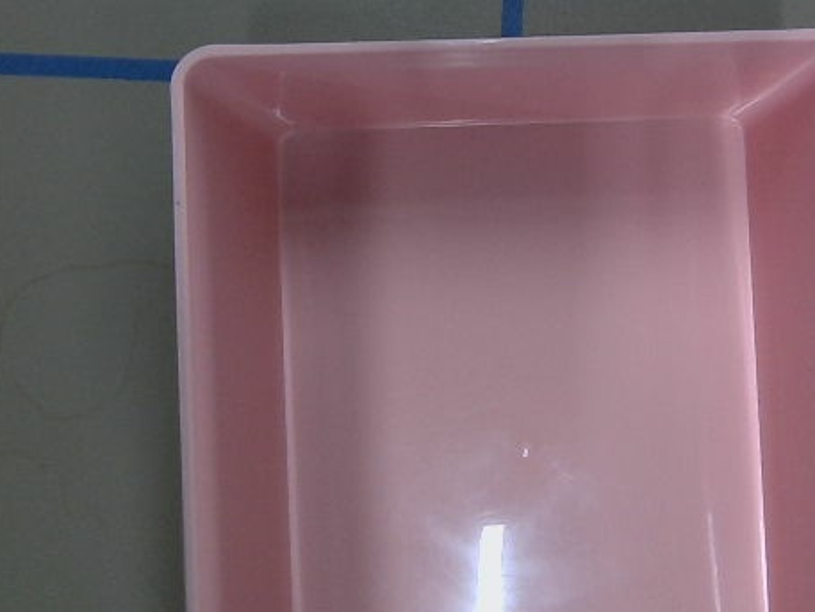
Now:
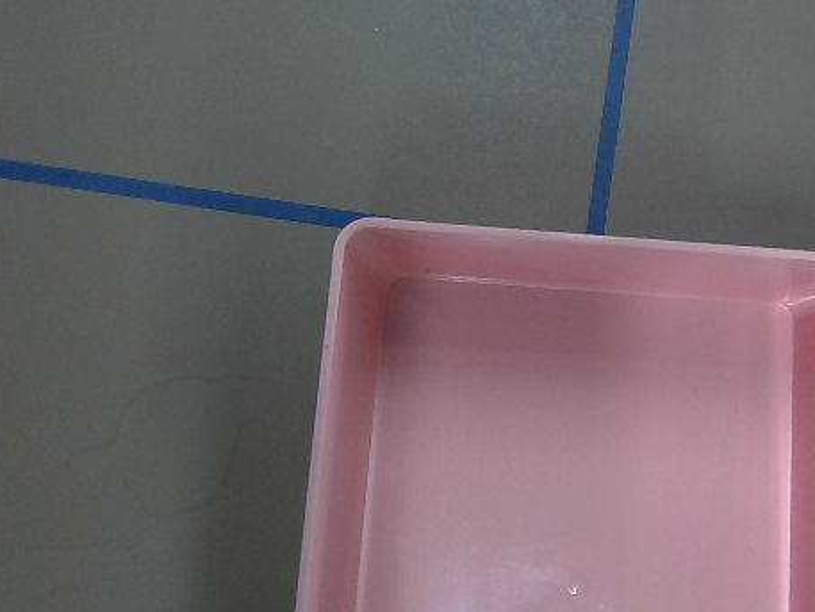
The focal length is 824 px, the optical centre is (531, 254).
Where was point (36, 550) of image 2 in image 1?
out of view
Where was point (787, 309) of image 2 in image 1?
[735, 120]
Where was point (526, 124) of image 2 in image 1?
out of view
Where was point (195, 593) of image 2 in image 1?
[116, 498]
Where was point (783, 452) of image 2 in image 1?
[745, 279]
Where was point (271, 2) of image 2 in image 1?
out of view
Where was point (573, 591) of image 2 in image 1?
[526, 452]
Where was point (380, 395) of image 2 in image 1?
[288, 266]
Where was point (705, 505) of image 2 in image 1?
[662, 346]
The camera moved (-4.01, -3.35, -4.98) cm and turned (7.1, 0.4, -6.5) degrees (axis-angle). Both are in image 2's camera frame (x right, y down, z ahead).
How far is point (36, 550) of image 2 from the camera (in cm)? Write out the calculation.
Same point in image 1: out of view, so can't triangulate
Estimated depth: about 41.2 cm
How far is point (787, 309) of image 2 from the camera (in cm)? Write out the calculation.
Same point in image 1: (735, 120)
Lens distortion: small
With the camera's turn undone = (735, 120) rotated by (-7.1, -0.4, 6.5) degrees = (735, 246)
Parallax in y = 246 - 309 = -63 px
Pixels from centre = 246 - 254 = -8 px
Depth = (focal length * move down - pixels from centre * move ahead) / parallax = (824 * (-3.35) - (-8) * (-4.98)) / (-63) = (-2760.4 - 39.84) / (-63) = -2800.24 / (-63) = 44.4 cm
